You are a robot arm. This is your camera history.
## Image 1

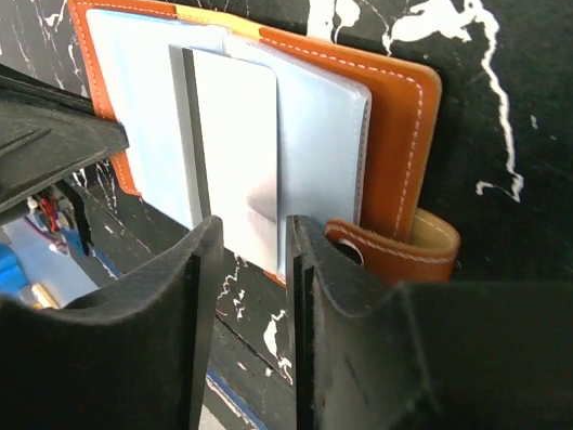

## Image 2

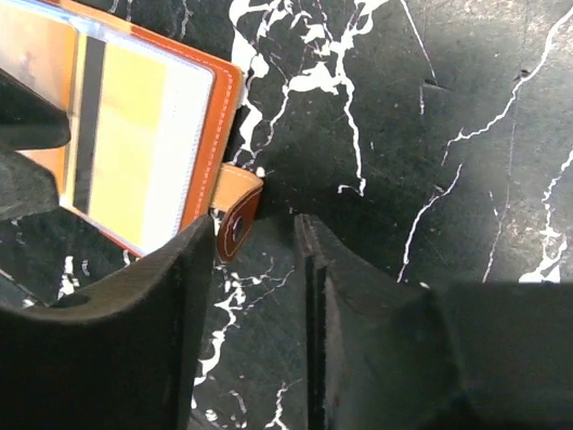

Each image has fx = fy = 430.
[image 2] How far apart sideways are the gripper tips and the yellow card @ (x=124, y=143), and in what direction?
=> left 0.059 m
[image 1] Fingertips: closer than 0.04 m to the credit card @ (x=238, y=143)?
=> yes
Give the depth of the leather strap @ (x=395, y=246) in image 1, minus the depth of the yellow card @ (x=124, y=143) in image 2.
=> -0.080 m
